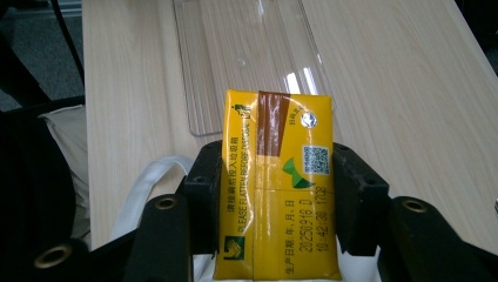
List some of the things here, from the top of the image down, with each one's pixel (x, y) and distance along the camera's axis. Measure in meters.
- clear plastic tray: [246, 45]; 0.379 m
- white fabric bag: [354, 269]; 0.269 m

